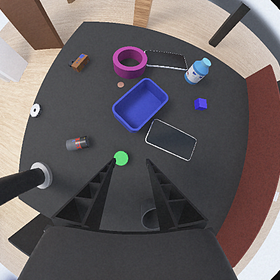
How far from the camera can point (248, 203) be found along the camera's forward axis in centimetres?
30.9

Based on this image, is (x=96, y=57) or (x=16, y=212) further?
(x=16, y=212)

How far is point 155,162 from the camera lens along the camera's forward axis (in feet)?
1.166

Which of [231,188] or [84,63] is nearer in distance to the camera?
[84,63]

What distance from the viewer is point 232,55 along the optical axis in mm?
1221

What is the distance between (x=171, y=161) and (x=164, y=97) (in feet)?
0.617

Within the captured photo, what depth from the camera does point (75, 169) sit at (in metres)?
0.325

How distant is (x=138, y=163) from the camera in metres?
0.349

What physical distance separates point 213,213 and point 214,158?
0.231m

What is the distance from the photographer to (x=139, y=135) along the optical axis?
35.4 centimetres

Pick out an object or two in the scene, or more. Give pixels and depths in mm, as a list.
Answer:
- coin [120, 84]: 352 mm
- battery [77, 143]: 299 mm
- cube [200, 104]: 351 mm
- cup [150, 216]: 319 mm
- cylinder [121, 158]: 318 mm
- phone [170, 139]: 356 mm

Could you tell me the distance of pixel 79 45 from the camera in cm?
34.3

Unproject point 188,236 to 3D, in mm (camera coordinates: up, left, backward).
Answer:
(-32, -17, -30)

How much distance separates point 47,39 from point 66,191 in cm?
151.8

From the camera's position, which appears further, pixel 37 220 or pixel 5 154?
pixel 5 154

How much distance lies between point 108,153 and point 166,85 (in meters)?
0.281

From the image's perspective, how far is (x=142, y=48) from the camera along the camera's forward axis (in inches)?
14.62

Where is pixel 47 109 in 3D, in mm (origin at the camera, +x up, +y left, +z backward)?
(102, 307, -320)
